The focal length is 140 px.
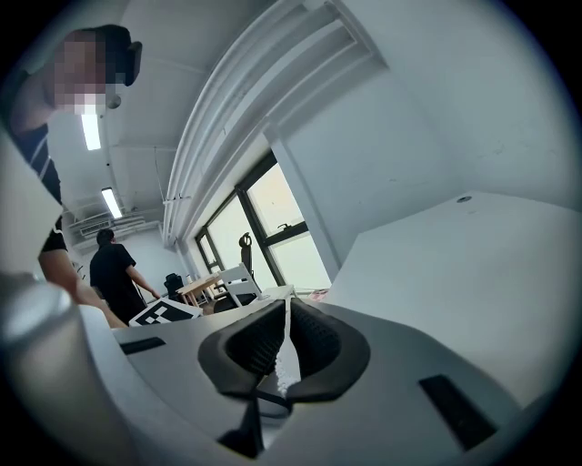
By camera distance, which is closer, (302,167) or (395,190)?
(395,190)

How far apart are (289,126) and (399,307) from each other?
48.01 inches

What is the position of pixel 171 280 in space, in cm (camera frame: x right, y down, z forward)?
(-276.1, 117.6, 247.4)

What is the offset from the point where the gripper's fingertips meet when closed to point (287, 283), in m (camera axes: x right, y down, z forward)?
(-0.037, 0.690, 1.721)

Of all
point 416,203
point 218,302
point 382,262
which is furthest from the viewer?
point 218,302

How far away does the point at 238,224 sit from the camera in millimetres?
2051

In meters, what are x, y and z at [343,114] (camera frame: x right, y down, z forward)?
(0.340, -0.753, 0.705)

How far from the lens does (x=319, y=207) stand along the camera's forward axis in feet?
3.230

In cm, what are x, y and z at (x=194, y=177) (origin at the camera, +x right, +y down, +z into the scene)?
(-118.5, -64.8, 141.9)

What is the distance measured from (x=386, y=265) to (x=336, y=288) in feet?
0.468

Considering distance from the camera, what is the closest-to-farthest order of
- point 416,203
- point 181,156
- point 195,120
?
point 416,203 → point 195,120 → point 181,156

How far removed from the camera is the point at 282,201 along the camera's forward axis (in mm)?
1502

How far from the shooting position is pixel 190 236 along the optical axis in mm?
2843

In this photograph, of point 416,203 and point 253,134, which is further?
point 253,134

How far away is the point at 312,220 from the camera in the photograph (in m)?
1.002

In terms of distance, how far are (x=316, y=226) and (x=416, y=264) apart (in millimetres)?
768

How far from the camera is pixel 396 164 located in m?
0.638

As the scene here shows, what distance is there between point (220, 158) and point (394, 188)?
1.712 meters

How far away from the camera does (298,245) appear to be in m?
1.559

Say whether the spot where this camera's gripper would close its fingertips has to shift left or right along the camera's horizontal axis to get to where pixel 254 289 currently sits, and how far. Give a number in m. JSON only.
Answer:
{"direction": "left", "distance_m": 0.259}

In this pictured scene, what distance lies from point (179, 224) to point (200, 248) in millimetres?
960

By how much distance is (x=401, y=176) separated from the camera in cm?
63.9

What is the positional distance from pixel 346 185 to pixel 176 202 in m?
2.226

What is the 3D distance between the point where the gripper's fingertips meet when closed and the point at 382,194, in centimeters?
88.1

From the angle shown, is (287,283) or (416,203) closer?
(416,203)

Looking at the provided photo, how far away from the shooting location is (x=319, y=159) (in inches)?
34.93

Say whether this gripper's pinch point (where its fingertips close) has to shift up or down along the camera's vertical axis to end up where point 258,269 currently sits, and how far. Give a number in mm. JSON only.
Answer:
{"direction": "down", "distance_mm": 557}
